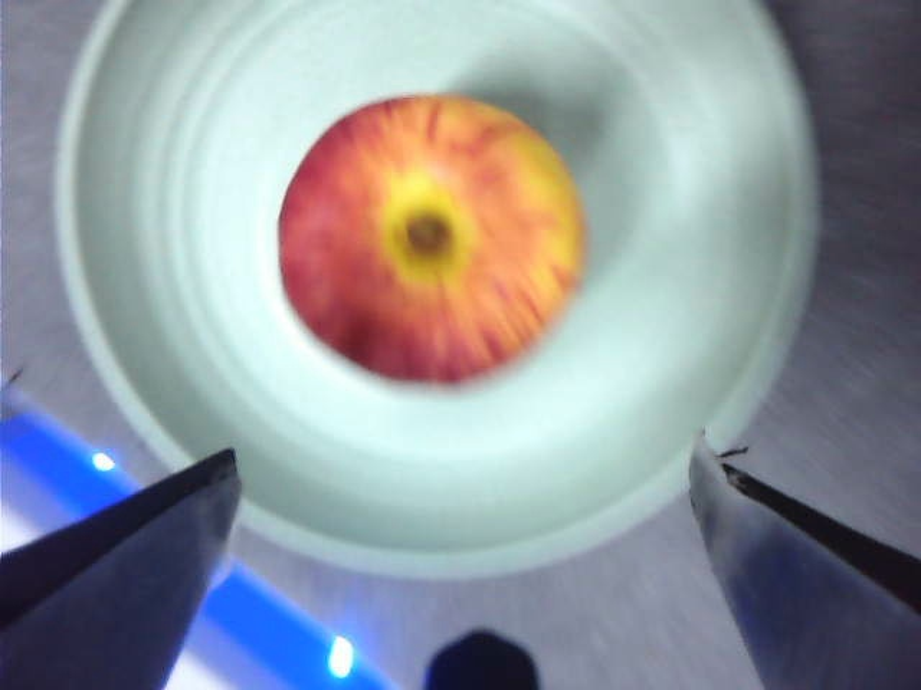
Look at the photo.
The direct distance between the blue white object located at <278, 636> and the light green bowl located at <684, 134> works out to 8.7 inches.
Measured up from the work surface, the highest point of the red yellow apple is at 2.7 inches.
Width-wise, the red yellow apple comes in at 2.5 inches.
